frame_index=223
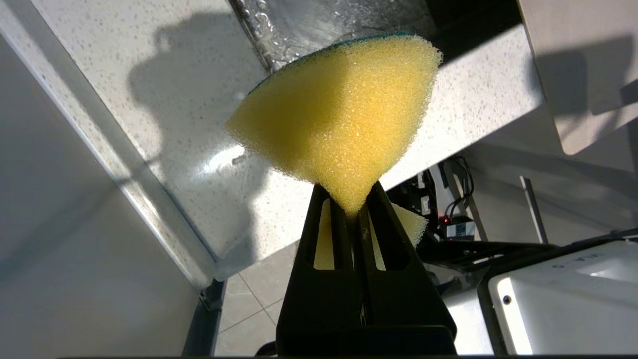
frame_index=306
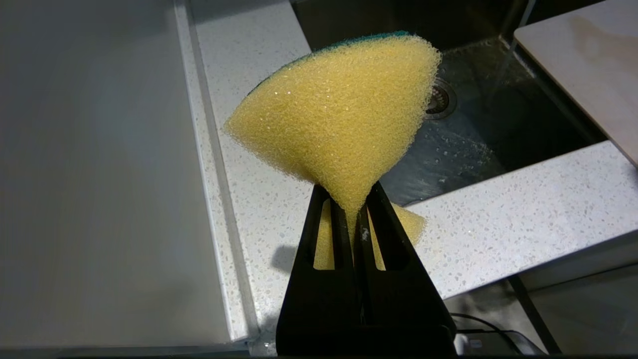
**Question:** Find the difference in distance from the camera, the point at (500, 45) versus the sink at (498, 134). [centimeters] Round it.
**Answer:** 11 cm

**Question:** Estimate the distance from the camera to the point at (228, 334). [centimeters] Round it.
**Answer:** 26 cm

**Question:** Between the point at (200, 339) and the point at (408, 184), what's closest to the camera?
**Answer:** the point at (200, 339)

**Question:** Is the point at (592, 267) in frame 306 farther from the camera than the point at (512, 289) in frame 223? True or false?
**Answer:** true

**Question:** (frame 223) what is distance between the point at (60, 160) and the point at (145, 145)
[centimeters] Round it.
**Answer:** 9 cm

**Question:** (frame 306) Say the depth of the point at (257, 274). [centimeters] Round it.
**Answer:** 33 cm

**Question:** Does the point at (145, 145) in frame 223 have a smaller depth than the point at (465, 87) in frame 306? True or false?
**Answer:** true

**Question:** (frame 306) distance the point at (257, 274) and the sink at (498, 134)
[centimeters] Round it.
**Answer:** 55 cm

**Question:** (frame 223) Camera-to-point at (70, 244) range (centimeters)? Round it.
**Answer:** 21 cm

